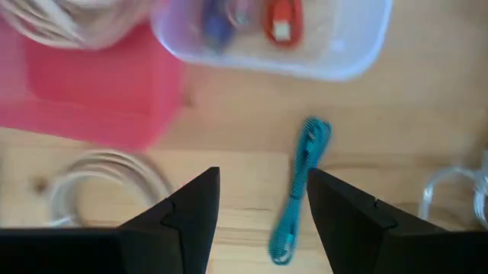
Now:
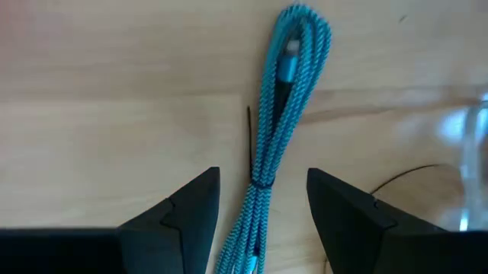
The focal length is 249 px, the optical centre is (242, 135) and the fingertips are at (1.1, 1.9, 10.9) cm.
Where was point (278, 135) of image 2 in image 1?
[303, 173]
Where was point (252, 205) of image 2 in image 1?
[289, 208]
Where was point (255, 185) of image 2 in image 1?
[291, 197]
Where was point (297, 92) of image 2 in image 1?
[314, 154]
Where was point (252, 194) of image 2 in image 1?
[289, 203]
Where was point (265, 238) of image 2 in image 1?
[297, 227]
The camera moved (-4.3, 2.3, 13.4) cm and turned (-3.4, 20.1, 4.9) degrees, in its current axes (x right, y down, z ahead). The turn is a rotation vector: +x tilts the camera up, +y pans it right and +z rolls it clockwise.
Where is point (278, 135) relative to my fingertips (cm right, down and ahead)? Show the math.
In image 1: (303, 173)
Lens distortion: small
Without the rotation = (303, 173) rotated by (3.4, -20.1, -4.9) degrees = (217, 156)
Parallax in x = 217 − 278 = -61 px
Pixels from centre = 217 − 242 = -25 px
Depth = (focal length × move right − pixels from centre × move ahead) ÷ parallax = (249 × (-4.3) − (-25) × 13.4) ÷ (-61) = (-1070.7 − (-335)) ÷ (-61) = -735.7 ÷ (-61) = 12.1 cm
Right of the camera = (x − centre x) × depth ÷ focal length = (278 − 242) × 12.1 ÷ 249 = 1.7 cm
Down from the camera = (y − centre y) × depth ÷ focal length = (135 − 135) × 12.1 ÷ 249 = 0.0 cm
Offset = (right, down, depth) − fingertips = (1.7, 0.0, 12.1) − (1.1, 1.9, 10.9) = (0.6, -1.9, 1.2) cm
Would the fingertips close on that exact spot? no
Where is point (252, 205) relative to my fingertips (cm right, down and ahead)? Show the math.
In image 1: (289, 208)
Lens distortion: small
Without the rotation = (289, 208) rotated by (3.4, -20.1, -4.9) degrees = (206, 191)
Parallax in x = 206 − 252 = -46 px
Pixels from centre = 206 − 242 = -36 px
Depth = (focal length × move right − pixels from centre × move ahead) ÷ parallax = (249 × (-4.3) − (-36) × 13.4) ÷ (-46) = (-1070.7 − (-482.4)) ÷ (-46) = -588.3 ÷ (-46) = 12.8 cm
Right of the camera = (x − centre x) × depth ÷ focal length = (252 − 242) × 12.8 ÷ 249 = 0.5 cm
Down from the camera = (y − centre y) × depth ÷ focal length = (205 − 135) × 12.8 ÷ 249 = 3.6 cm
Offset = (right, down, depth) − fingertips = (0.5, 3.6, 12.8) − (1.1, 1.9, 10.9) = (-0.6, 1.7, 1.9) cm
Would the fingertips close on that exact spot? no
